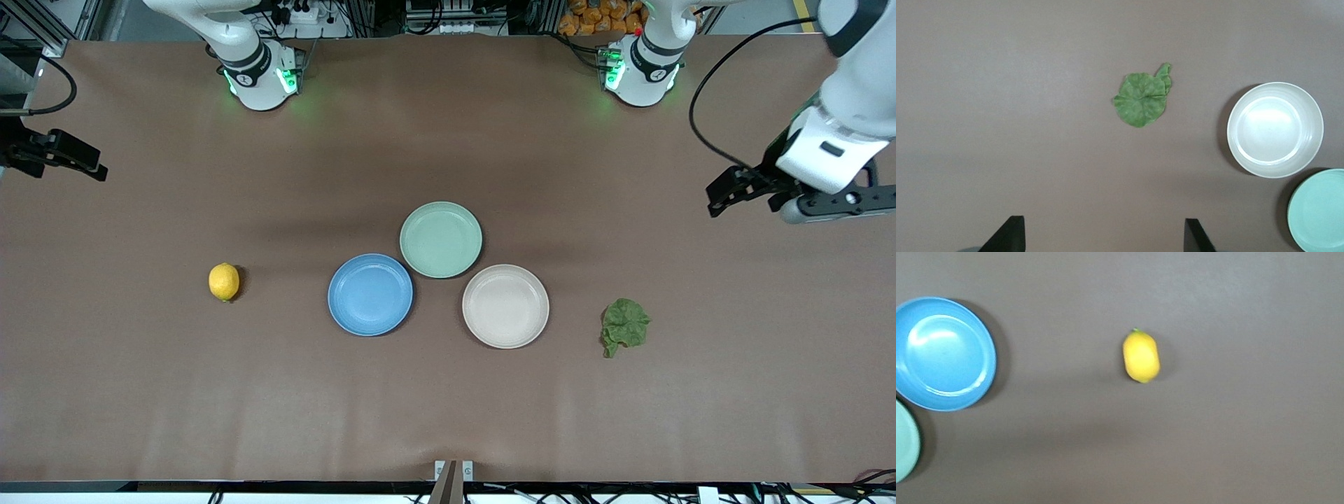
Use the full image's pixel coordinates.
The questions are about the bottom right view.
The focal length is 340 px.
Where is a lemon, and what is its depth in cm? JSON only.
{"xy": [1142, 356], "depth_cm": 54.8}
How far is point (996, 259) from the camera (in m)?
0.57
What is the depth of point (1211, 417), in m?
0.63
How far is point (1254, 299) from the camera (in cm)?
59.0
